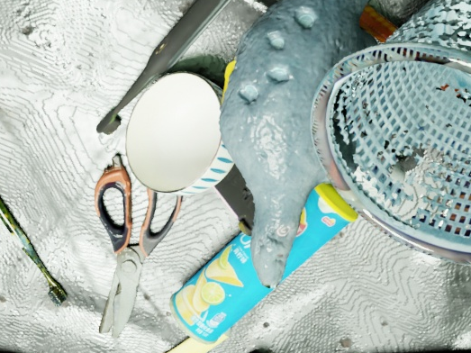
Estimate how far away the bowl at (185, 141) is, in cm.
79.2
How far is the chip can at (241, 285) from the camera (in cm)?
85.3
